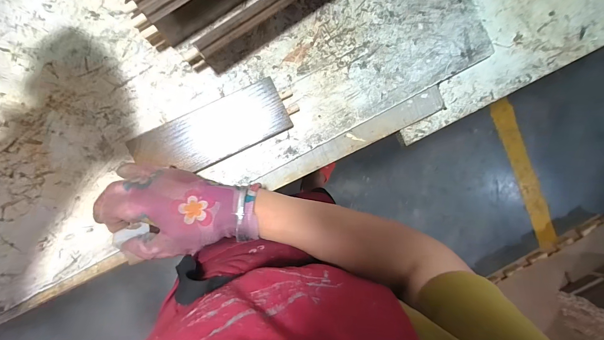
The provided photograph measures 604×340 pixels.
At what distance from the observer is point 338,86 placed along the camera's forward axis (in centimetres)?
37.6

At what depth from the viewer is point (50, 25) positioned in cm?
32.5

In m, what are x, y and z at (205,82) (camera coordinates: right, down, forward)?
(-0.118, -0.107, 0.352)

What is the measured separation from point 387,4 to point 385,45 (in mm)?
53

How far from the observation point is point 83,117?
0.336 m

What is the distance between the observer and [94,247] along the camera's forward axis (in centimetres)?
34.5

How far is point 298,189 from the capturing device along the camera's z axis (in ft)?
4.235

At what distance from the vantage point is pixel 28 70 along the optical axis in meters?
0.324

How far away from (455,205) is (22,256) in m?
1.535

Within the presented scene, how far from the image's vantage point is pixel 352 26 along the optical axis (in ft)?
1.233

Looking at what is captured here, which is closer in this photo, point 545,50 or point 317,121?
point 317,121

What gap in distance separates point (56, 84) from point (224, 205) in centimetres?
24.7

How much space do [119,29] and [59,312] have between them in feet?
4.468

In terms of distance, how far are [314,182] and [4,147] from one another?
0.969m

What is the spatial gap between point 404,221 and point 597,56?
1.393m

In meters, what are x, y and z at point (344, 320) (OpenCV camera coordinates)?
(0.027, 0.097, 0.186)

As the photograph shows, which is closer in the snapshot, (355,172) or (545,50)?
(545,50)

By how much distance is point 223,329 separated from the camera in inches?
7.00

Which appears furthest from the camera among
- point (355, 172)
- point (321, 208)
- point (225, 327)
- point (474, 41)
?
point (355, 172)

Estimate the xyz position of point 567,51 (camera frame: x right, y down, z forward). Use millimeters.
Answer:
(411, -184, 446)

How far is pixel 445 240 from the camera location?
145.8 centimetres

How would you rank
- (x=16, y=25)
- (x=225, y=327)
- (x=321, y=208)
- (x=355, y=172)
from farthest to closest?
1. (x=355, y=172)
2. (x=16, y=25)
3. (x=321, y=208)
4. (x=225, y=327)
